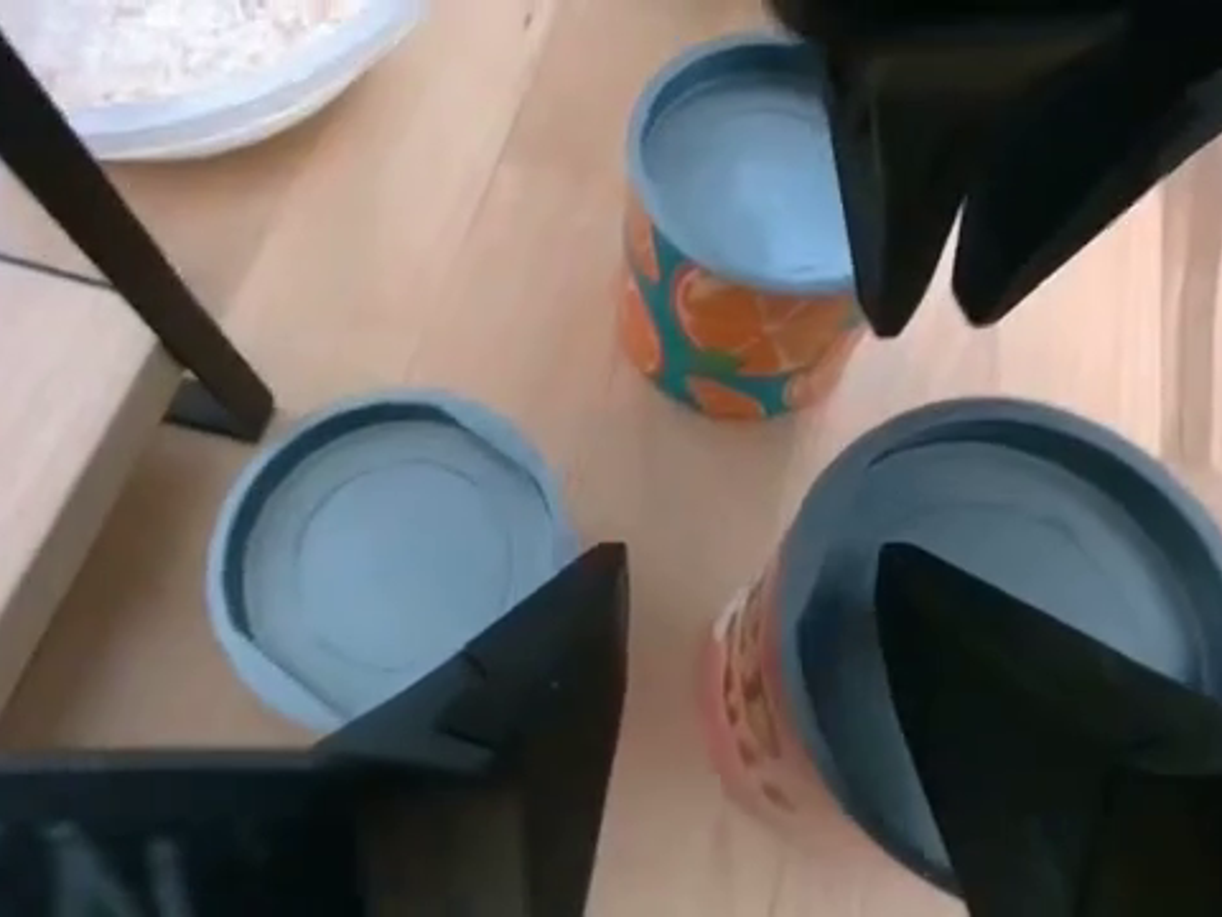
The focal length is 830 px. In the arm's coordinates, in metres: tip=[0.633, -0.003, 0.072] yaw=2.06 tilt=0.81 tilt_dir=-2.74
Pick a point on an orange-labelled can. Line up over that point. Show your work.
Orange-labelled can: at (1042, 528)
Going straight down, the gripper lands at: (757, 600)
Gap right in the image ≈ 0.042 m
Gap up in the image ≈ 0.011 m
Image right, in the arm's axes = (cos(yaw), sin(yaw)) = (cos(2.06), sin(2.06)) = (-0.470, 0.883)
Image up, in the arm's axes = (-sin(yaw), cos(yaw)) = (-0.883, -0.470)
Move = gap right × image right + gap up × image up = 0.042 × (-0.470, 0.883) + 0.011 × (-0.883, -0.470) = (-0.029, 0.032) m
Goal = tip + move = (0.633, -0.003) + (-0.029, 0.032) = (0.604, 0.029) m
Distance to move = √((-0.029)² + 0.032²) = 0.043 m
Lined up already (within 0.02 m)? 0.043 ≥ 0.02, so no
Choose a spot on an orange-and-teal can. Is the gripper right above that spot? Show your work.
Orange-and-teal can: at (744, 215)
Going straight down, the gripper lands at: (757, 600)
Gap right in the image ≈ 0.005 m
Gap up in the image ≈ 0.084 m
Image right, in the arm's axes = (cos(yaw), sin(yaw)) = (cos(2.06), sin(2.06)) = (-0.470, 0.883)
Image up, in the arm's axes = (-sin(yaw), cos(yaw)) = (-0.883, -0.470)
Move = gap right × image right + gap up × image up = 0.005 × (-0.470, 0.883) + 0.084 × (-0.883, -0.470) = (-0.077, -0.035) m
Goal = tip + move = (0.633, -0.003) + (-0.077, -0.035) = (0.556, -0.038) m
Distance to move = √((-0.077)² + (-0.035)²) = 0.085 m
Lined up (within 0.02 m)? 0.085 ≥ 0.02, so no
